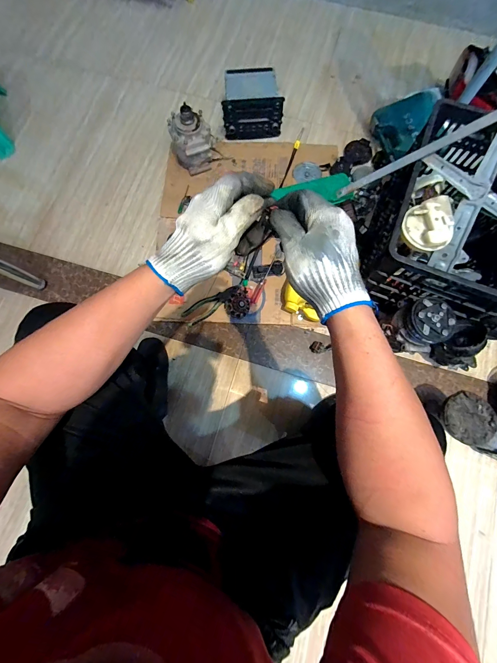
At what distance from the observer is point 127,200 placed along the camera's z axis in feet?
3.15

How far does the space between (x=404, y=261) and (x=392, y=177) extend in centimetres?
47.9

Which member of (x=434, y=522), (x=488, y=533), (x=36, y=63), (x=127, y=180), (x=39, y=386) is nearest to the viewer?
(x=434, y=522)

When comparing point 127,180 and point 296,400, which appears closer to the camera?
point 296,400

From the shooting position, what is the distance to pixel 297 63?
110.7 cm

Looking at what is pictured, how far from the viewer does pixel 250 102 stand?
3.005ft

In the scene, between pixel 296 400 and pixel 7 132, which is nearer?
pixel 296 400

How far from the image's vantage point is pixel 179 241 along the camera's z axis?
0.27m

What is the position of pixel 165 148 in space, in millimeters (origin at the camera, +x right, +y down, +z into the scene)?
(-316, -693, 1004)

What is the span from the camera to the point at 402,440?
9.27 inches

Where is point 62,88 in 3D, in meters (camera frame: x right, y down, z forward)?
(-0.778, -1.015, 1.108)

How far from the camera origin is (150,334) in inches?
32.10

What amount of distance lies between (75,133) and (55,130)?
75 millimetres

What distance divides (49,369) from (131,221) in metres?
0.82

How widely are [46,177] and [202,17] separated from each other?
1.04 metres

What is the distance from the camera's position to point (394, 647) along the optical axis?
168mm

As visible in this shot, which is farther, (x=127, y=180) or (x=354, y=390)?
(x=127, y=180)

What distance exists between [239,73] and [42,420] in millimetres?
1278

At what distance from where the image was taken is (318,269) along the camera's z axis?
0.25 m

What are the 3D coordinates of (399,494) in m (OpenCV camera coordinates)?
(0.132, 0.142, 0.232)

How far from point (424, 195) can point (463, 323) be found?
1.530 ft

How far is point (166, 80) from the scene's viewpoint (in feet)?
3.60

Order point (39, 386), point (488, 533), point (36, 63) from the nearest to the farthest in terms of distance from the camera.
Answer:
point (39, 386) < point (488, 533) < point (36, 63)
